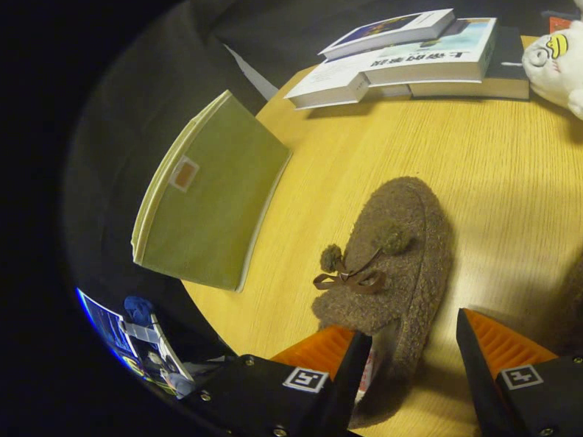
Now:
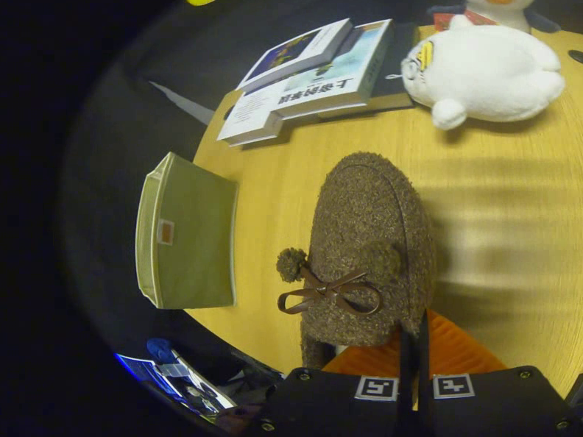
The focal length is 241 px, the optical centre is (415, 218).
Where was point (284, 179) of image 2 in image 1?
[354, 151]
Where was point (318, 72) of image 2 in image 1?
[422, 45]
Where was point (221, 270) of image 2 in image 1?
[237, 245]
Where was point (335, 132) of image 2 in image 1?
[432, 110]
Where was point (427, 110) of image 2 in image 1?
[549, 104]
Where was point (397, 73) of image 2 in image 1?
[515, 62]
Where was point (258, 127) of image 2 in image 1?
[340, 86]
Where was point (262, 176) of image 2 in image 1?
[325, 146]
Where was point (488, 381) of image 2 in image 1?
on the gripper
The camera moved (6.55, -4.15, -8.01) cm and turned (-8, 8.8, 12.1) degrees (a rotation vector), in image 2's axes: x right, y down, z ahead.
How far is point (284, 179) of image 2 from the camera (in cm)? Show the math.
Same point in image 1: (354, 151)
Lens distortion: too large to triangulate
Depth: about 34.1 cm
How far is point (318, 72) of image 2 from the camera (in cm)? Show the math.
Same point in image 1: (422, 45)
Lens distortion: too large to triangulate
Depth: about 28.3 cm
